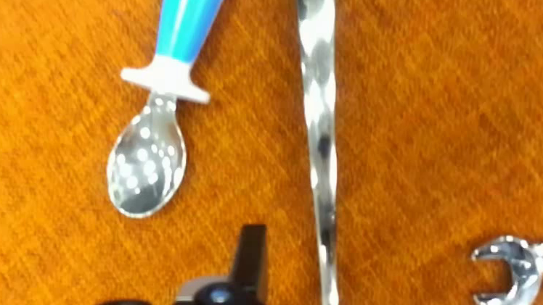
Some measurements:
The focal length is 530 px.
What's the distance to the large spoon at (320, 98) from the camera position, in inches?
Close to 7.4 in.
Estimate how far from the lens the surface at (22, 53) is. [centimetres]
Around 22.3 cm.
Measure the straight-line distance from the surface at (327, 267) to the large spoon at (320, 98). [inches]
That's roughly 2.4 in.
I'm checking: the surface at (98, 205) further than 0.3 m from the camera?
No
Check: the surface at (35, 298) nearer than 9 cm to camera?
No
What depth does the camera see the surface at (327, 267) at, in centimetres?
19.1 cm, roughly.
